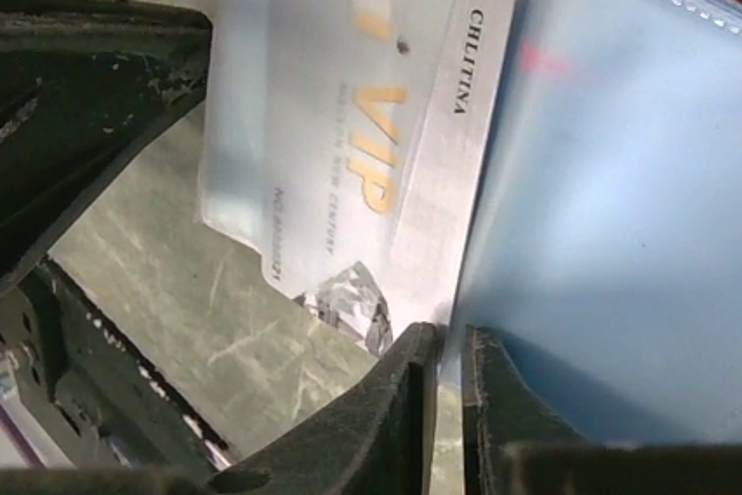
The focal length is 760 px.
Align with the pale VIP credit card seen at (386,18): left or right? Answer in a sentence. To reach the pale VIP credit card, the hand has to go left.
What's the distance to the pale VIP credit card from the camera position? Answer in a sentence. By my estimate, the pale VIP credit card is 13.0 cm from the camera.
